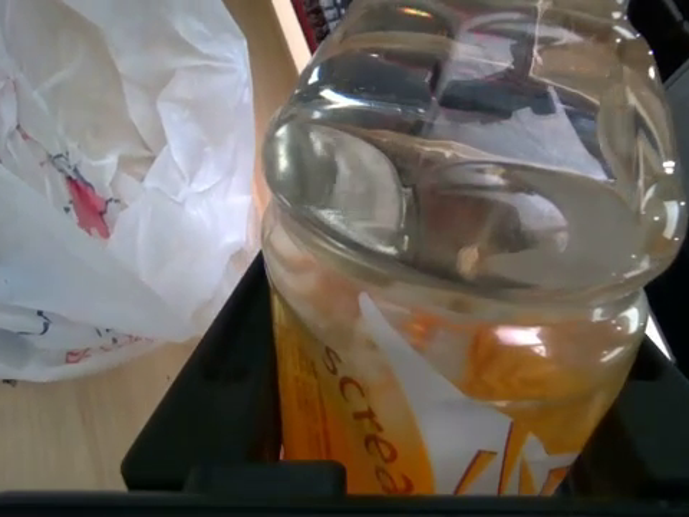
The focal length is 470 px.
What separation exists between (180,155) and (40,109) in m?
0.099

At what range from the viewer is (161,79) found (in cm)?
38.2

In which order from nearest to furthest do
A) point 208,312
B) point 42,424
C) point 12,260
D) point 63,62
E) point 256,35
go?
point 12,260 → point 42,424 → point 208,312 → point 63,62 → point 256,35

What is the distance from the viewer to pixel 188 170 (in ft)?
1.263

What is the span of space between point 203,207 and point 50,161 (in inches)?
4.21

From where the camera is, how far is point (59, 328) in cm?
18.4

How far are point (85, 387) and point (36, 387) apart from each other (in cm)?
3.1

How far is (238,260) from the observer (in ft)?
1.180

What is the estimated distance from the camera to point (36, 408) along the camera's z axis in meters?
0.207

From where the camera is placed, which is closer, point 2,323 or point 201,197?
point 2,323

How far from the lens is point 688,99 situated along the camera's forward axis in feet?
7.056

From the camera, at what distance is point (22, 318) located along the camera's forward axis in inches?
6.72

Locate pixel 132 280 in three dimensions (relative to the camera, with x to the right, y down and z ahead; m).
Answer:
(-0.091, 0.010, 0.211)

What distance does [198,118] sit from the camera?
1.276 ft

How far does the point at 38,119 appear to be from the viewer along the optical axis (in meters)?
0.297

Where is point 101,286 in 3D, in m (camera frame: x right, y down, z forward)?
(-0.098, 0.011, 0.198)

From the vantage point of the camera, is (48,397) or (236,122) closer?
(48,397)

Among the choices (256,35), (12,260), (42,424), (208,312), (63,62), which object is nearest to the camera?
(12,260)

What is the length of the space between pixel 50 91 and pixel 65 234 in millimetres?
197

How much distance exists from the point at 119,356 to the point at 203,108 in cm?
23.4

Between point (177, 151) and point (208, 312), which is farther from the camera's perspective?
point (177, 151)

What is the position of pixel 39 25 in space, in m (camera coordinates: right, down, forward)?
(-0.201, -0.155, 0.325)

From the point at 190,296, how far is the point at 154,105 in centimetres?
18.0
